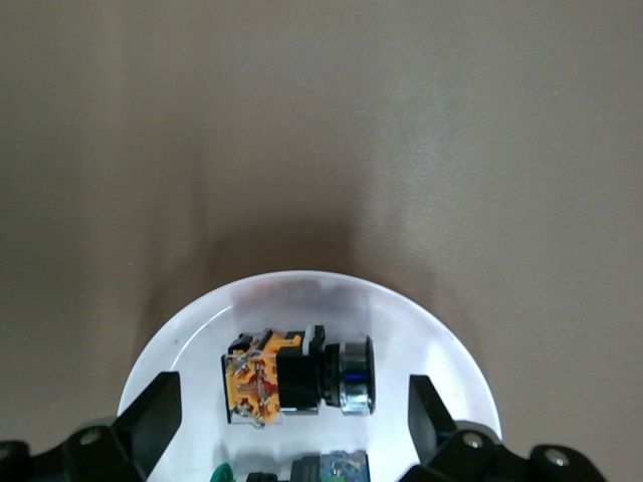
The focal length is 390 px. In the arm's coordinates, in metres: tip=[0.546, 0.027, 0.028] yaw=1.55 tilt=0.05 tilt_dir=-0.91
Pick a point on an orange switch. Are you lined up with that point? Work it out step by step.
Orange switch: pixel (300, 379)
Where the gripper would land: (299, 378)
Offset right in the picture ~ 0.000 m
Offset up in the picture ~ 0.000 m
Picture right, in the arm's axes = (cos(yaw), sin(yaw)) = (cos(1.55), sin(1.55)) = (0.021, 1.000)
Picture up, in the arm's axes = (-sin(yaw), cos(yaw)) = (-1.000, 0.021)
Move = offset right * picture right + offset up * picture up = 0.000 * (0.021, 1.000) + 0.000 * (-1.000, 0.021) = (0.000, 0.000) m
Target = tip + move = (0.546, 0.027) + (0.000, 0.000) = (0.546, 0.027) m
Distance to move = sqrt(0.000**2 + 0.000**2) = 0.000 m
Lined up (within 0.02 m)? 0.000 < 0.02, so yes
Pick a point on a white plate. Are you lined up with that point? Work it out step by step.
White plate: pixel (422, 336)
Where the gripper would land: (299, 378)
Offset right in the picture ~ 0.057 m
Offset up in the picture ~ 0.011 m
Picture right, in the arm's axes = (cos(yaw), sin(yaw)) = (cos(1.55), sin(1.55)) = (0.021, 1.000)
Picture up, in the arm's axes = (-sin(yaw), cos(yaw)) = (-1.000, 0.021)
Move = offset right * picture right + offset up * picture up = 0.057 * (0.021, 1.000) + 0.011 * (-1.000, 0.021) = (-0.010, 0.057) m
Target = tip + move = (0.546, 0.027) + (-0.010, 0.057) = (0.536, 0.084) m
Distance to move = sqrt((-0.010)**2 + 0.057**2) = 0.058 m
Lined up (within 0.02 m)? 0.058 >= 0.02, so no
